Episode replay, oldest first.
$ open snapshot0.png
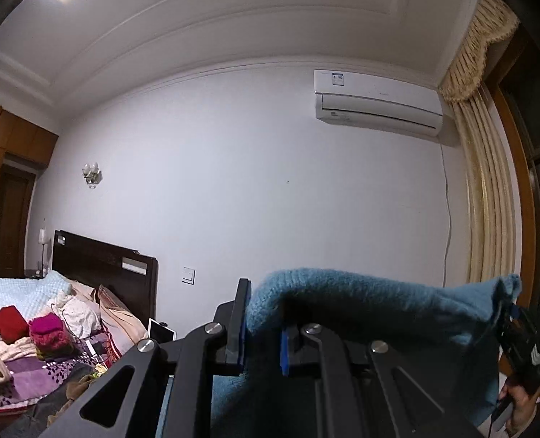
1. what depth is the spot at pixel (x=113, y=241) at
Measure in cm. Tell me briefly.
Roughly 135 centimeters.
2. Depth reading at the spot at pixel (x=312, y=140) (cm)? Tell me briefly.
Looks like 127 centimeters.
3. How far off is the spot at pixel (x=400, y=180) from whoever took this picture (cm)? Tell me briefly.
Somewhere near 117 centimeters.
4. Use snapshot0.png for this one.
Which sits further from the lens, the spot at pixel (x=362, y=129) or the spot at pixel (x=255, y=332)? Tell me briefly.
The spot at pixel (x=362, y=129) is deeper.
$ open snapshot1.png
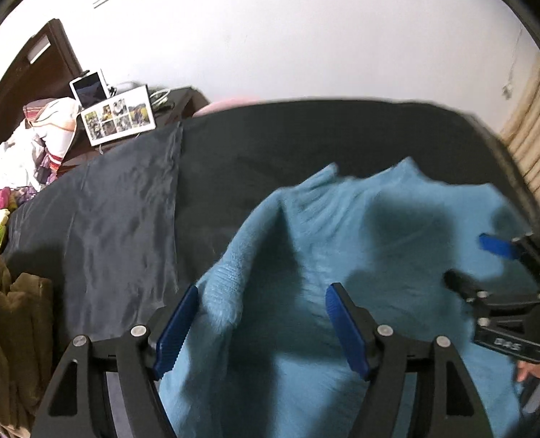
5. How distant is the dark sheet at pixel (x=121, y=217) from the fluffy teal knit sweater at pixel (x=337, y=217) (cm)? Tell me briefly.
Just about 23 centimeters.
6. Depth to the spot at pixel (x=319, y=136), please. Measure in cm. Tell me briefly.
26 centimeters, roughly.
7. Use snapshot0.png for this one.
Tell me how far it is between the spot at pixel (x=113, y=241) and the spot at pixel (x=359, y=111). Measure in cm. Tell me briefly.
Approximately 190 centimeters.
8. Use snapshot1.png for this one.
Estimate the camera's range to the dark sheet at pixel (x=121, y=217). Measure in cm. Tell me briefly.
I'd estimate 22 centimeters.
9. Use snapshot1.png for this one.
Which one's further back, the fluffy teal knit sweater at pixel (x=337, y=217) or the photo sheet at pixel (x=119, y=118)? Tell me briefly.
My answer is the photo sheet.
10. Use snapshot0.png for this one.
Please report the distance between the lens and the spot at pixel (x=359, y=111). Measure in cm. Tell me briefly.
Somewhere near 115 centimeters.
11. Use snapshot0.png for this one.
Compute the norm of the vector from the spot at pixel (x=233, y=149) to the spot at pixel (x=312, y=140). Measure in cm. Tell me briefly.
It comes to 47 centimeters.
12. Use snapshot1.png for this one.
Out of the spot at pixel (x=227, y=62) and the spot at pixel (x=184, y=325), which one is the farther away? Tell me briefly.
It's the spot at pixel (x=227, y=62).
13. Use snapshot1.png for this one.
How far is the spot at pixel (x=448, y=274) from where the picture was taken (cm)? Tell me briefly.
It's 14 centimeters away.
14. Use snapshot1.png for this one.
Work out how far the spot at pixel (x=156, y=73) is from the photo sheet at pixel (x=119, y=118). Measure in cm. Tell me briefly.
roughly 26 centimeters
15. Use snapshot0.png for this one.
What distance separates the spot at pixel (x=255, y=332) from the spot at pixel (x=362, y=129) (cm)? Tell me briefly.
They're about 144 centimeters apart.
